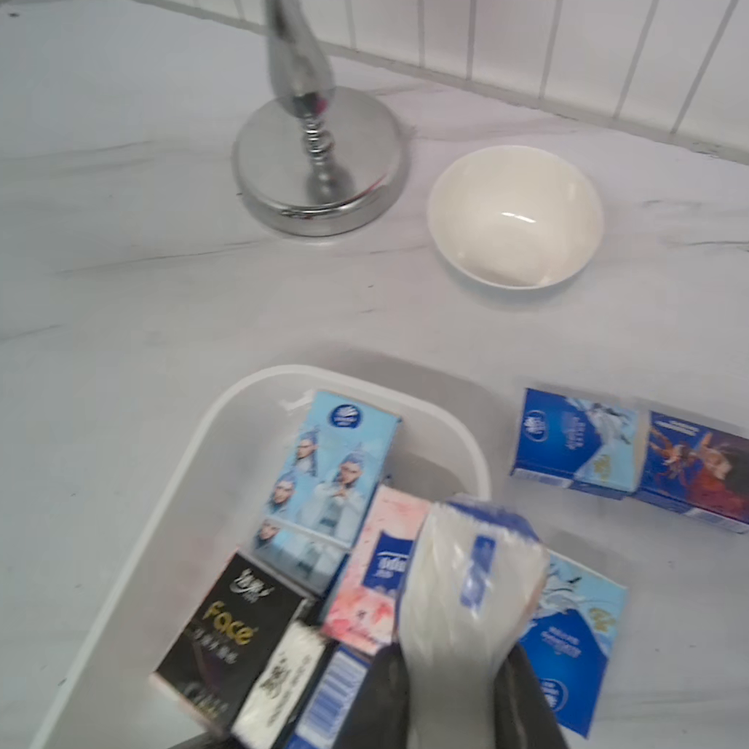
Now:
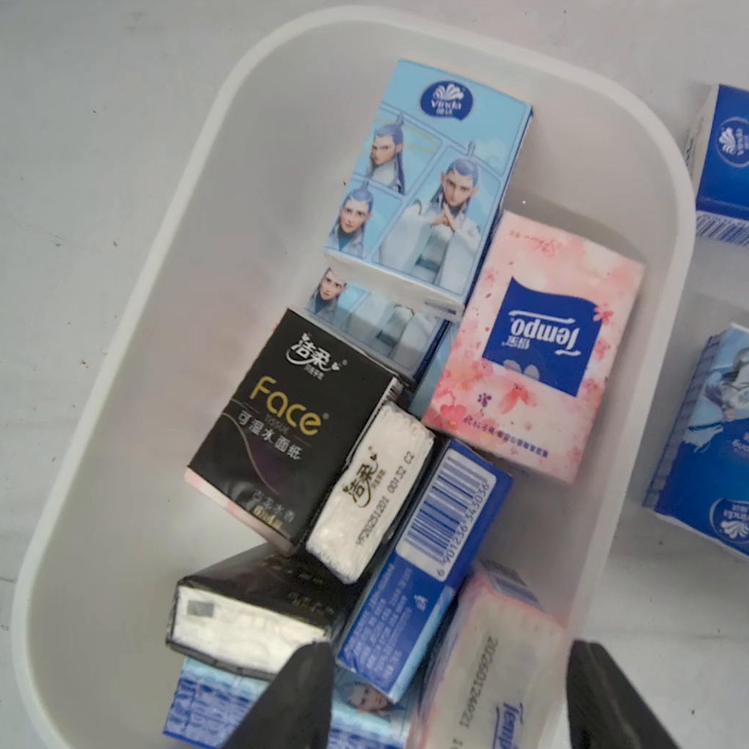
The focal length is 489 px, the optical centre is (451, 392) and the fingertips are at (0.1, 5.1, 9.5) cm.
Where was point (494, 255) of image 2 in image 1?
[372, 514]
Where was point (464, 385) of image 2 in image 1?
[348, 604]
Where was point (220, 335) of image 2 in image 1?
[190, 565]
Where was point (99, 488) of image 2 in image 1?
[90, 692]
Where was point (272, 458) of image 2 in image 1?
[215, 663]
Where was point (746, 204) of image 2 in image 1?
[545, 464]
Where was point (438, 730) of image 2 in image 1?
out of view
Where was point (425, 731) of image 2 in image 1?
out of view
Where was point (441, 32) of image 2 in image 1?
[342, 380]
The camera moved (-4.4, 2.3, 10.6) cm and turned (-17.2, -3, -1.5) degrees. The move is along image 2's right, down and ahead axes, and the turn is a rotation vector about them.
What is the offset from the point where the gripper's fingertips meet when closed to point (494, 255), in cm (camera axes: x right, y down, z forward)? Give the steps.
Same point in image 1: (372, 514)
Lens distortion: small, but non-square pixels can throw off triangulation
Depth by eye: about 16.6 cm
Right of the camera: about 1.5 cm
Down from the camera: about -4.3 cm
Offset = (right, down, depth) - fingertips = (1.5, -4.3, 16.6) - (0.1, 5.1, 9.5) = (1.4, -9.4, 7.1) cm
Between the fingers? no
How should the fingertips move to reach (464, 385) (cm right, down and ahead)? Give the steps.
Same point in image 1: (348, 604)
Lens distortion: small
Without the rotation = (348, 604) rotated by (17.2, 3, 1.5) degrees = (378, 442)
Disparity in x = 378 - 464 = -86 px
Pixels from centre = 378 - 451 = -73 px
Depth = (focal length * move right - pixels from centre * move ahead) / disparity = (489 * (-4.4) - (-73) * 10.6) / (-86) = (-2151.6 - (-773.8)) / (-86) = -1377.8 / (-86) = 16.0 cm
Right of the camera = (x - centre x) * depth / focal length = (464 - 451) * 16.0 / 489 = 0.4 cm
Down from the camera = (y - centre y) * depth / focal length = (385 - 392) * 16.0 / 489 = -0.2 cm
Offset = (right, down, depth) - fingertips = (0.4, -0.2, 16.0) - (0.1, 5.1, 9.5) = (0.3, -5.3, 6.5) cm
Between the fingers? no
